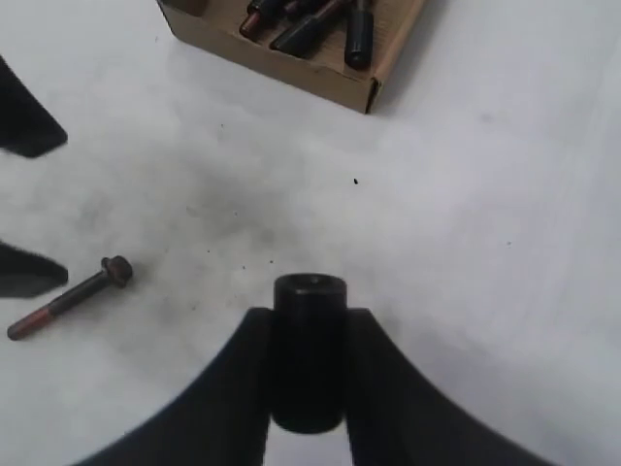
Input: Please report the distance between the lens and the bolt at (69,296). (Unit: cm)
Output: 27.1
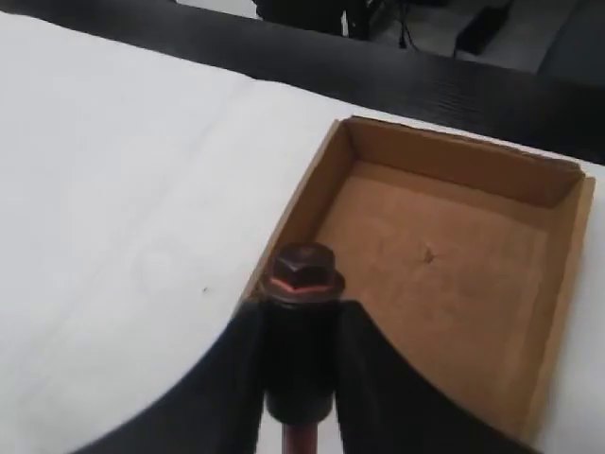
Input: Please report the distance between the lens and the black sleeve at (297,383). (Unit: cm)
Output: 10.7
